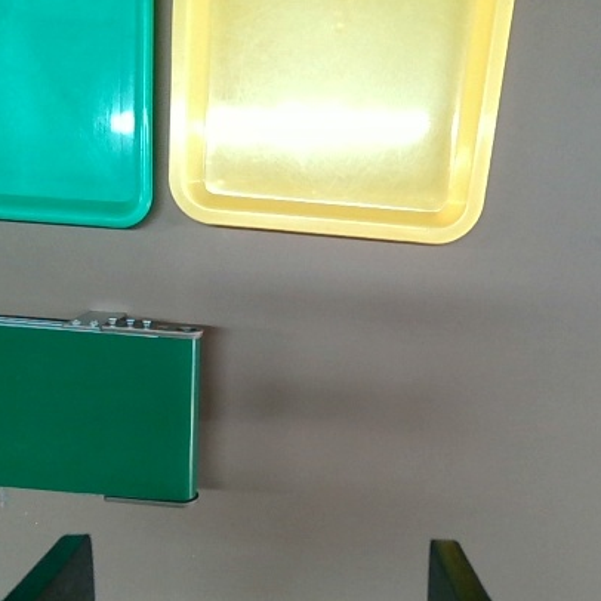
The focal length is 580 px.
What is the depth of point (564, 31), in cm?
46.9
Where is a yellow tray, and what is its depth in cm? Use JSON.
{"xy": [335, 108], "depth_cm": 49.0}
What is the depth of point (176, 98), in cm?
47.4
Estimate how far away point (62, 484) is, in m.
0.508
